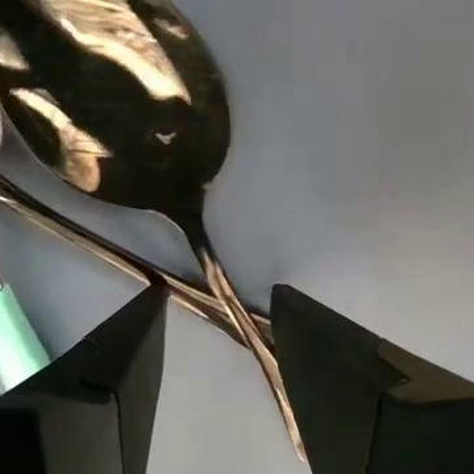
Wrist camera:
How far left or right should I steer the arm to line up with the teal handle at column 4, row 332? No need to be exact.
Left 6 centimeters.

